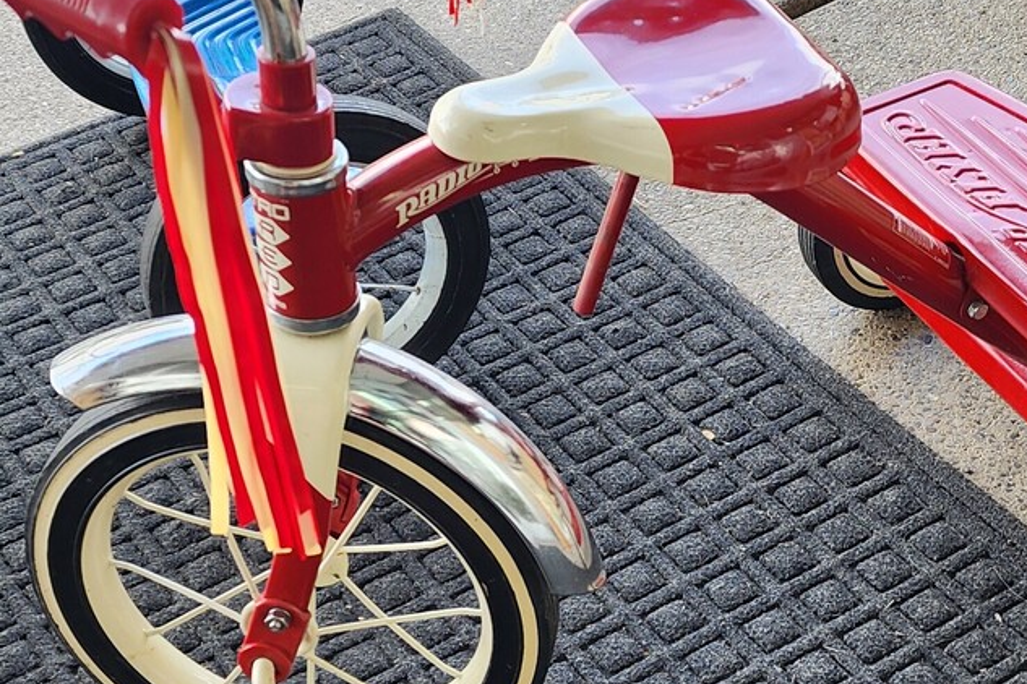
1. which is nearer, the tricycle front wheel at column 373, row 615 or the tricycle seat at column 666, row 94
The tricycle seat.
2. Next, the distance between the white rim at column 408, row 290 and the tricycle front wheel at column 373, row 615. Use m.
Approximately 0.270 meters.
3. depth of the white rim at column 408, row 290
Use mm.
Approximately 1621 millimeters.
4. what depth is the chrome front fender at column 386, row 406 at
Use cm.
Approximately 121.9 centimeters.
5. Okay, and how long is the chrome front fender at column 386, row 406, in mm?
Approximately 279 millimeters.
